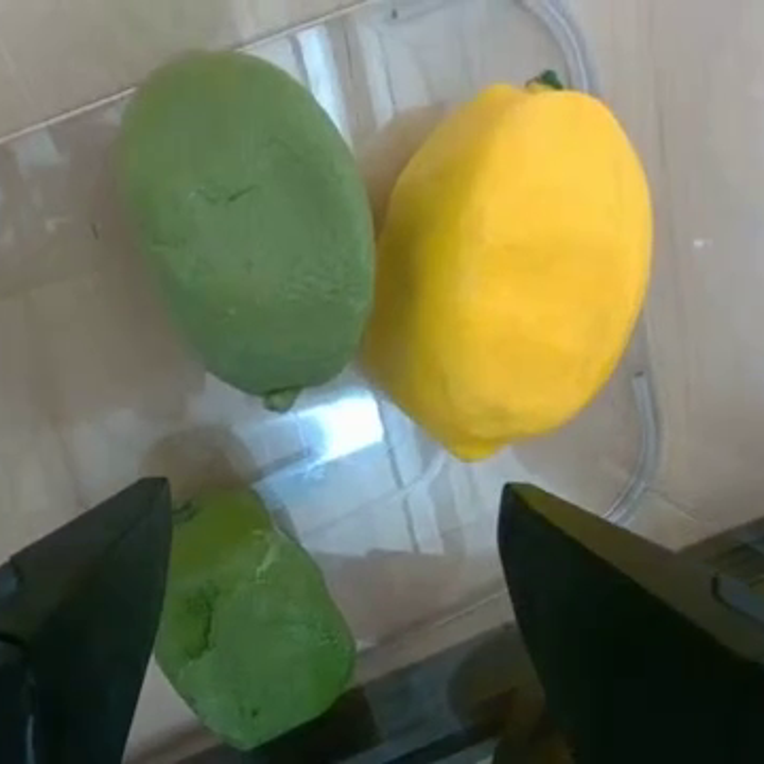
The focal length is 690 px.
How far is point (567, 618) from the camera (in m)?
0.086
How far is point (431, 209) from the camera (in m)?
0.123
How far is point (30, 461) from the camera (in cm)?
15.5
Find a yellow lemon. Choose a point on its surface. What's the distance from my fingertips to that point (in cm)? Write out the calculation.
Where the fingertips would meet: at (347, 503), depth ≈ 10.9 cm
Yellow lemon: at (512, 262), depth ≈ 11.8 cm
Forward = object depth − fingertip depth = 11.8 − 10.9 = 0.9 cm
Right of the fingertips ≈ 2.9 cm
Down from the fingertips ≈ -4.0 cm
Straight-line distance = √(forward² + right² + down²) = √(0.9² + 2.9² + (-4.0)²) = 5.0 cm
